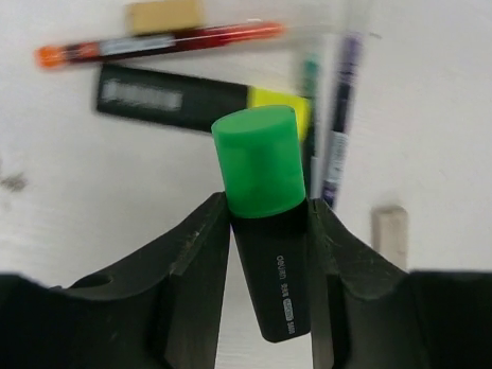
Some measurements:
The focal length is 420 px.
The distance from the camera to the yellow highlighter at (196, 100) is 200 millimeters.
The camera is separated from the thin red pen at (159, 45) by 190 millimeters.
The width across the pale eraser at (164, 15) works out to 14 millimeters.
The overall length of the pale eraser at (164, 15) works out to 34 millimeters.
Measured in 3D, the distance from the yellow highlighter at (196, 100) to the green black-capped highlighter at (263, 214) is 90 millimeters.
